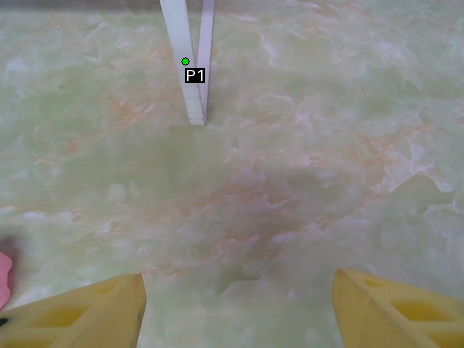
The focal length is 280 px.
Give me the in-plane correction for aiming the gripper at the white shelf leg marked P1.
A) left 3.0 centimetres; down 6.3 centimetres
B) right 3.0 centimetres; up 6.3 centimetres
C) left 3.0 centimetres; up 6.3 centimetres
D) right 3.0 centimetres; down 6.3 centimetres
C) left 3.0 centimetres; up 6.3 centimetres
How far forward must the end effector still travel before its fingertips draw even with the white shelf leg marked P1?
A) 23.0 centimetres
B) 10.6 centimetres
B) 10.6 centimetres
